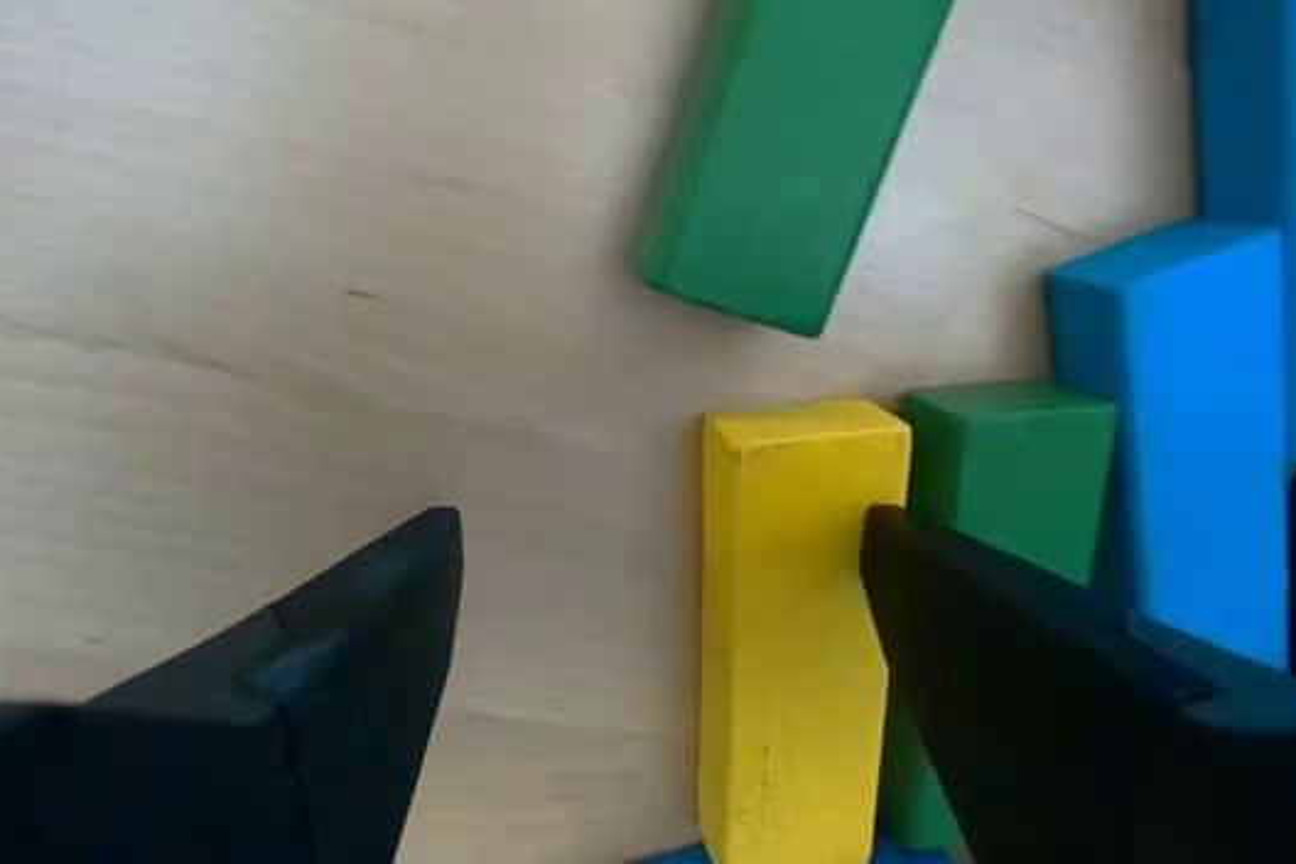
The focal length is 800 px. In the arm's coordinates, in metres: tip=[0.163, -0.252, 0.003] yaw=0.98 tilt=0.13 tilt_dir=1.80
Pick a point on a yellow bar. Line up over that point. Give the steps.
Yellow bar: at (796, 612)
Spot straight below the gripper: (645, 522)
Offset right in the image ≈ 0.019 m
Offset up in the image ≈ -0.009 m
Image right, in the arm's axes = (cos(yaw), sin(yaw)) = (cos(0.98), sin(0.98)) = (0.557, 0.830)
Image up, in the arm's axes = (-sin(yaw), cos(yaw)) = (-0.830, 0.557)
Move = offset right × image right + offset up × image up = 0.019 × (0.557, 0.830) + (-0.009) × (-0.830, 0.557) = (0.018, 0.011) m
Target = tip + move = (0.163, -0.252) + (0.018, 0.011) = (0.181, -0.241) m
Distance to move = √(0.018² + 0.011²) = 0.021 m
Lined up before moving (within 0.02 m)? 0.021 ≥ 0.02, so no
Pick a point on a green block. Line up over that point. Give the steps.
Green block: at (1034, 479)
Spot straight below the gripper: (645, 522)
Offset right in the image ≈ 0.051 m
Offset up in the image ≈ 0.010 m
Image right, in the arm's axes = (cos(yaw), sin(yaw)) = (cos(0.98), sin(0.98)) = (0.557, 0.830)
Image up, in the arm's axes = (-sin(yaw), cos(yaw)) = (-0.830, 0.557)
Move = offset right × image right + offset up × image up = 0.051 × (0.557, 0.830) + 0.010 × (-0.830, 0.557) = (0.020, 0.048) m
Target = tip + move = (0.163, -0.252) + (0.020, 0.048) = (0.183, -0.204) m
Distance to move = √(0.020² + 0.048²) = 0.052 m
Lined up before moving (within 0.02 m)? 0.052 ≥ 0.02, so no
